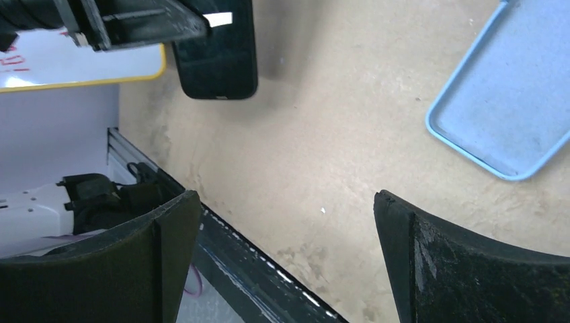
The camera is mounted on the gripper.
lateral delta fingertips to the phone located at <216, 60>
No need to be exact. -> Estimate: 7 cm to the left.
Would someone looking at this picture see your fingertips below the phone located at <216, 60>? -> Yes.
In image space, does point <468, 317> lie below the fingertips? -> Yes.
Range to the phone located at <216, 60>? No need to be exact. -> Close to 27 cm.
